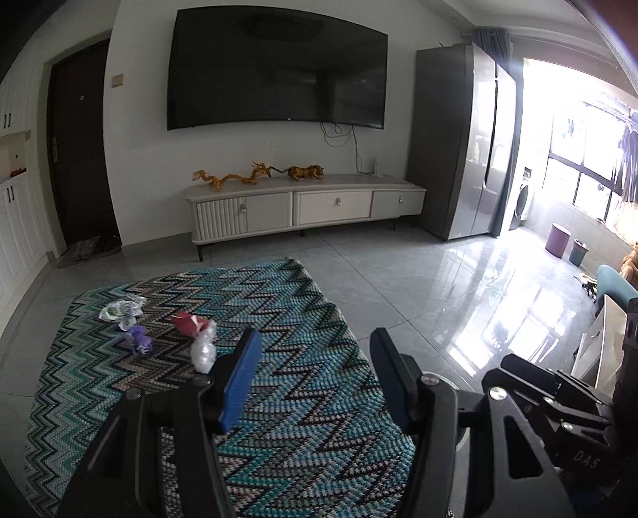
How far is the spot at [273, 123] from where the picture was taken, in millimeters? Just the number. 1425
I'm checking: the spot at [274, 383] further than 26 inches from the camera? No
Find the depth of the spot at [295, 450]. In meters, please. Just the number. 0.22
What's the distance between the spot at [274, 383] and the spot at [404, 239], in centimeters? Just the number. 177
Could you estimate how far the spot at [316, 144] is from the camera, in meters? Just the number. 1.64
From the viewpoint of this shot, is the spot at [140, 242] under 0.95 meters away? No
